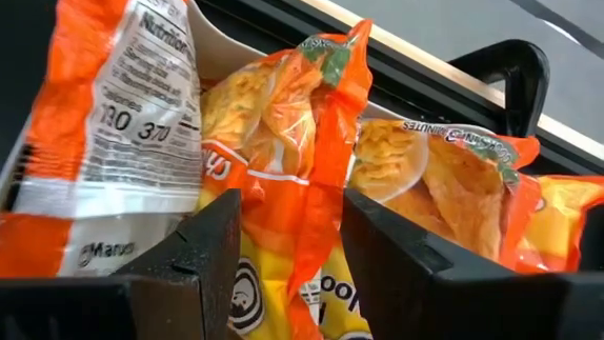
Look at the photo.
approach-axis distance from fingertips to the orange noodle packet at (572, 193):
0.6 inches
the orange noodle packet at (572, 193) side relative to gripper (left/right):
right
